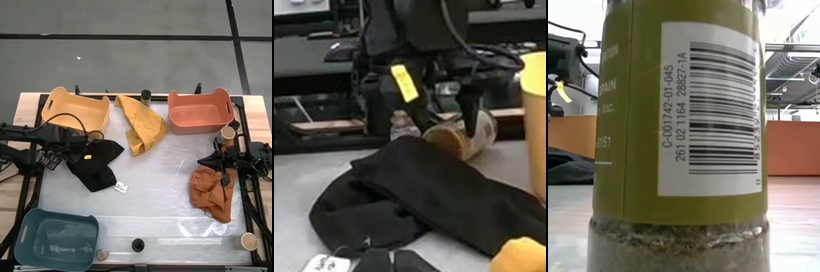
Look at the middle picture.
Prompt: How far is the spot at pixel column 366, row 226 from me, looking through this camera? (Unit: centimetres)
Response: It's 46.0 cm away.

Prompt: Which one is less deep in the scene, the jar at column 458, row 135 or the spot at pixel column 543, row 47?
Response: Should be the jar at column 458, row 135.

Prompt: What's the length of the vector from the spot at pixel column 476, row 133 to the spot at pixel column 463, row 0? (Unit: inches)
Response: Roughly 7.1 in.

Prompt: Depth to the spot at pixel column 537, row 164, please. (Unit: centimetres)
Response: Maybe 54.7 cm.

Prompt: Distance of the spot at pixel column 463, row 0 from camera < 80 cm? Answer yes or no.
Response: yes

